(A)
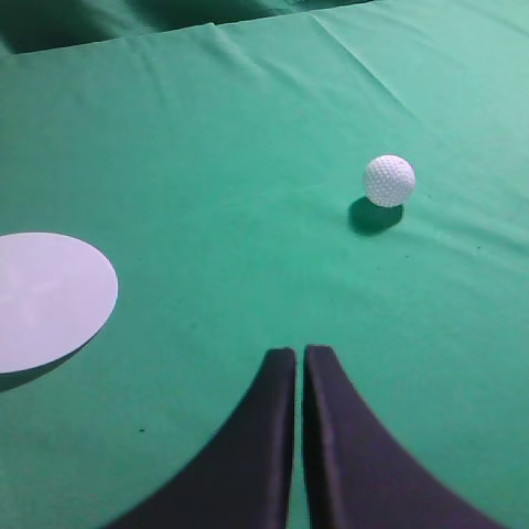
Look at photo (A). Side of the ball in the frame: right.
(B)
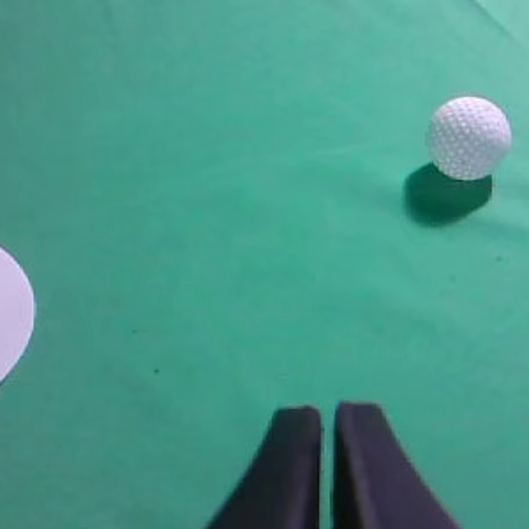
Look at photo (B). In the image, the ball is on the right.
